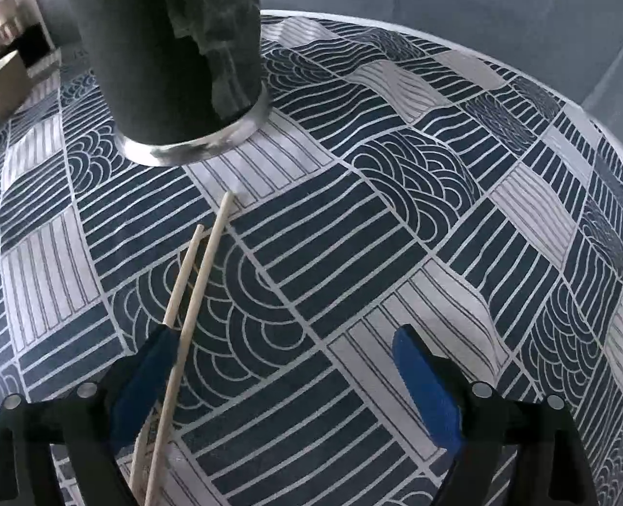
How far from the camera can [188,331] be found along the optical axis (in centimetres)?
11.7

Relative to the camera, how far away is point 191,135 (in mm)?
153

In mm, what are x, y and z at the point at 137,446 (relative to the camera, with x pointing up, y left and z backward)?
(-83, 70, -90)

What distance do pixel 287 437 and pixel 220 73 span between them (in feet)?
0.568

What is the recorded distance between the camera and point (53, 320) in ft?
0.358

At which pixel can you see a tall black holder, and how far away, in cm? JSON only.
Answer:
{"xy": [175, 33], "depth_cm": 9.6}

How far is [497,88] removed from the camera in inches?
9.95

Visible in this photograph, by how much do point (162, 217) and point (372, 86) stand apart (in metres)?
0.188

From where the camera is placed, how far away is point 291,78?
21.0cm

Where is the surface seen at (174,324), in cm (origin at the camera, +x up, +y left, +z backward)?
(-3.2, 6.0, -11.8)

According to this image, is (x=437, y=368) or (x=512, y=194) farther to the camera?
(x=512, y=194)

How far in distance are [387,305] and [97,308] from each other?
0.459ft

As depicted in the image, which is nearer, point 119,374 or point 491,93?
point 119,374

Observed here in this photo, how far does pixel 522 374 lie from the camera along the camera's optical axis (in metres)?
0.119

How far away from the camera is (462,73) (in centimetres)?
25.6

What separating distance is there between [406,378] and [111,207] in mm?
172

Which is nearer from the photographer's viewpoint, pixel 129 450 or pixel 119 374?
pixel 119 374

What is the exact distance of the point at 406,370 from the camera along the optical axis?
9.9cm
